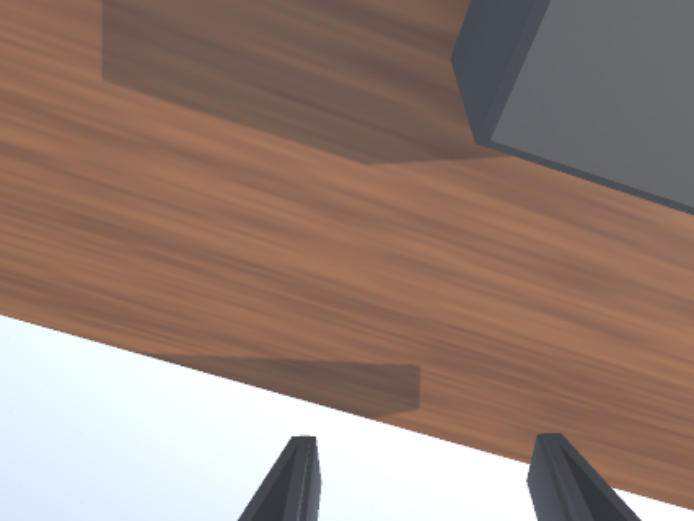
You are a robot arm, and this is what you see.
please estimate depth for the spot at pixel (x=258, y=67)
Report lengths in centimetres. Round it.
Approx. 9 centimetres
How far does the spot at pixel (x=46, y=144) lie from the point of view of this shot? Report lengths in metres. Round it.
Approx. 0.10 metres
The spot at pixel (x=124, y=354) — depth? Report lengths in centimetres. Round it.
Approx. 139 centimetres
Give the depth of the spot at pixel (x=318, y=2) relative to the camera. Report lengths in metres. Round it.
Approx. 0.08 metres
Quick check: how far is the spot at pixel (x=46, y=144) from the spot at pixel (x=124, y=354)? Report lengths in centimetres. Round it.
Approx. 143 centimetres
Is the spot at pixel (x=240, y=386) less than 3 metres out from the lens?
Yep
